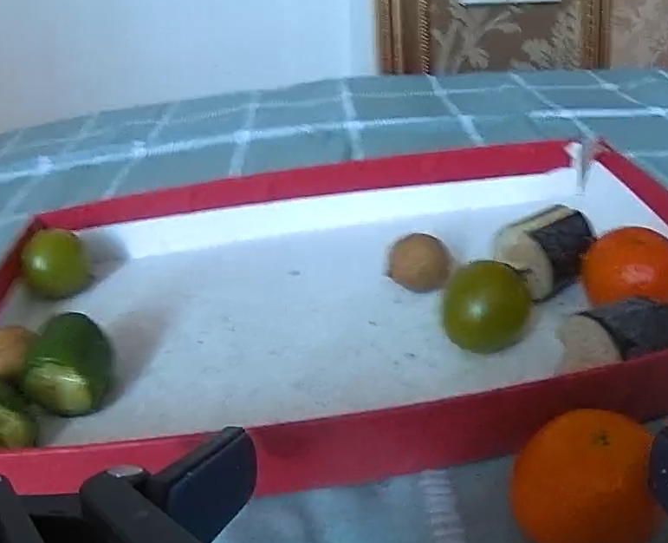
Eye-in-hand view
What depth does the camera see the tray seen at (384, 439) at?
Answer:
Measured from the camera, the tray seen at (384, 439) is 6.9 in away.
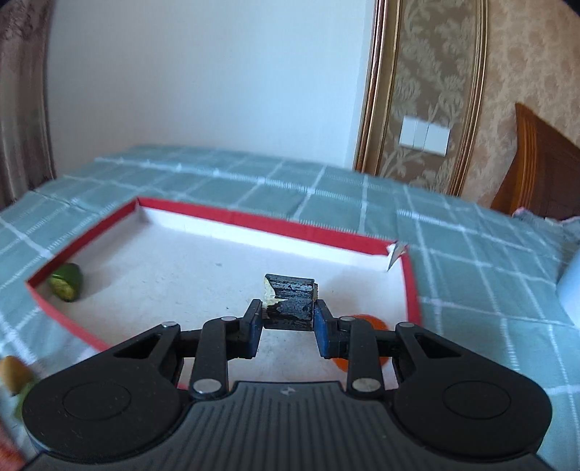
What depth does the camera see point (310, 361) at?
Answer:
Measured from the camera, point (310, 361) is 7.1 in away.
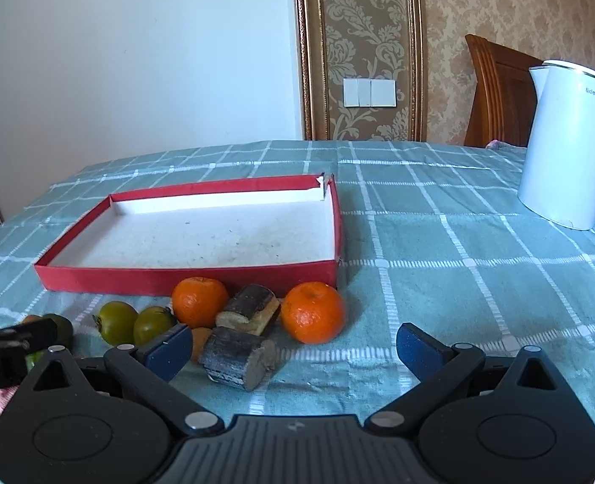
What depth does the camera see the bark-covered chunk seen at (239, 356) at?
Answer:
Measured from the camera, the bark-covered chunk seen at (239, 356) is 6.6 in away.
